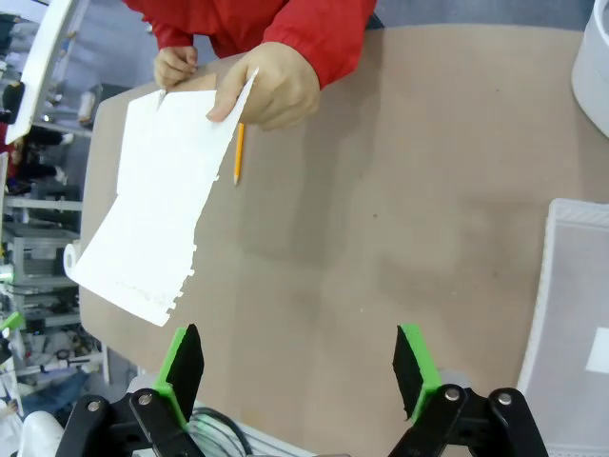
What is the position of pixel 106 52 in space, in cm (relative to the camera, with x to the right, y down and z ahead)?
(-180.4, -167.1, 244.2)

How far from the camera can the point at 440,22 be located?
1174 millimetres

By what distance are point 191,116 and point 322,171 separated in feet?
0.630

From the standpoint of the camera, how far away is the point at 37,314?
178.5 cm

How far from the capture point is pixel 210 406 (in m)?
0.527

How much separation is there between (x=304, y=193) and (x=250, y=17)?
0.373 metres

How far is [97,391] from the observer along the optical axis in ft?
7.478

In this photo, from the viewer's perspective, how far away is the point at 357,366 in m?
0.407

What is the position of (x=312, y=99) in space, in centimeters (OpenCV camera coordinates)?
(0.7, -12.9, 30.6)

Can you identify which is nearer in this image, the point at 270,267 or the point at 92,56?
the point at 270,267

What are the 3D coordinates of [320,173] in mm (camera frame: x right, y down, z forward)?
(20, -81, 438)

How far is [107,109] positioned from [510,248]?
2.920 feet

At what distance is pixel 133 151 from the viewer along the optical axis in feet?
2.114

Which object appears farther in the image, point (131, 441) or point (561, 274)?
point (561, 274)

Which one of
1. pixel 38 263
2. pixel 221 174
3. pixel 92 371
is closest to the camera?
pixel 221 174

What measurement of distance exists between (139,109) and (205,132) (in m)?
0.490

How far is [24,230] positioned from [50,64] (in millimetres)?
1285

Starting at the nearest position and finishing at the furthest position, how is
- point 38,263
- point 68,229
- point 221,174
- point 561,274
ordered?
point 561,274 → point 221,174 → point 38,263 → point 68,229

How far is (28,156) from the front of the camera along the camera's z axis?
265.9cm

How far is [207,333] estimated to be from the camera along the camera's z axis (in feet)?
1.735

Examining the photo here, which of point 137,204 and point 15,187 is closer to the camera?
point 137,204

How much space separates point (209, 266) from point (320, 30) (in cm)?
37.6

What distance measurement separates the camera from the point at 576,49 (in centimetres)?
27.3
